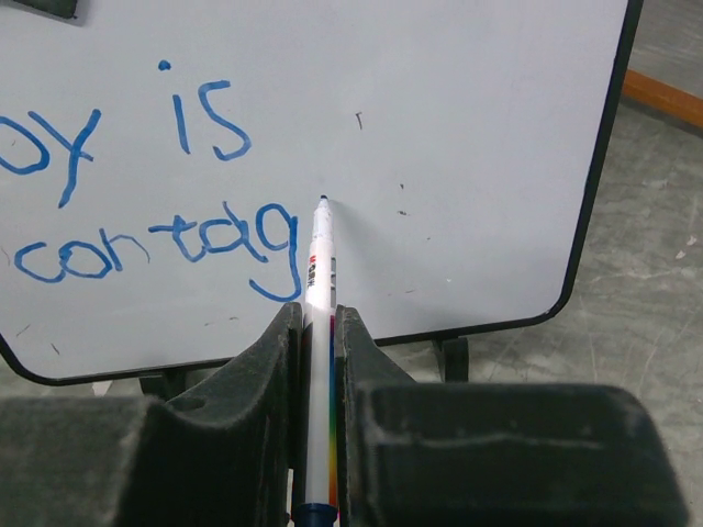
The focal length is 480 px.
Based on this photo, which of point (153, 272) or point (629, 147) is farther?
point (629, 147)

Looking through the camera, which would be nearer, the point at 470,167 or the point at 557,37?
the point at 557,37

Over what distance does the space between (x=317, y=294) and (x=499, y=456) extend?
121 millimetres

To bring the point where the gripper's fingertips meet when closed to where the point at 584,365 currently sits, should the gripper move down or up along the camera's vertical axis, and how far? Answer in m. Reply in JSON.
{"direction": "down", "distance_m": 0.042}

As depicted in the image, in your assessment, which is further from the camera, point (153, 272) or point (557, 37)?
point (153, 272)

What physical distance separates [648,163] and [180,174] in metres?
0.316

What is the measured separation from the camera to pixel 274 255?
22.2 cm

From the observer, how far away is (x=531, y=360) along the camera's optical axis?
282 millimetres

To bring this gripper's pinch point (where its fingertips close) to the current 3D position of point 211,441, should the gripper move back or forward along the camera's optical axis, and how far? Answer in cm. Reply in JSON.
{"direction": "back", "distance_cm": 10.2}

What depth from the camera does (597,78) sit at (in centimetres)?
18.7

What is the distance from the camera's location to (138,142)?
0.189 meters

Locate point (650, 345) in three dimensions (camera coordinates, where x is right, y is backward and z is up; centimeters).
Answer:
(17.9, -28.6, -4.9)

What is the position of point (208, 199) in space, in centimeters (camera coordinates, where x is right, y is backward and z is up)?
(-6.2, -20.4, 2.8)

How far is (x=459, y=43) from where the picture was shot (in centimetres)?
17.2

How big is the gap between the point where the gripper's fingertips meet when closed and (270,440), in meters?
0.069

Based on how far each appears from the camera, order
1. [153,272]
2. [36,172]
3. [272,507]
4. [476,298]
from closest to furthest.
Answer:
1. [272,507]
2. [36,172]
3. [153,272]
4. [476,298]

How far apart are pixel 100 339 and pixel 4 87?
12.6 centimetres

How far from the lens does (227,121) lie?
0.185 metres

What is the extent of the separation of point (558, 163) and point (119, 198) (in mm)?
191

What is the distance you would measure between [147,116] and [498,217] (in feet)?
0.514

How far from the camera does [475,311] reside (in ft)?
0.837

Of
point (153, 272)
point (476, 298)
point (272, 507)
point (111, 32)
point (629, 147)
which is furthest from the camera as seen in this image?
point (629, 147)

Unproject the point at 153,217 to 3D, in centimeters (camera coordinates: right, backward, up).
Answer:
(-8.7, -20.7, 2.0)

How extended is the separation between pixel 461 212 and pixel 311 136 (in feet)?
0.251

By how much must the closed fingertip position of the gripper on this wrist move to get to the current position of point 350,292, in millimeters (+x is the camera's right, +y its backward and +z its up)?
(8, -87, 4)

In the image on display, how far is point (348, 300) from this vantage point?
9.39 inches

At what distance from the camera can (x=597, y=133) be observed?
0.203m
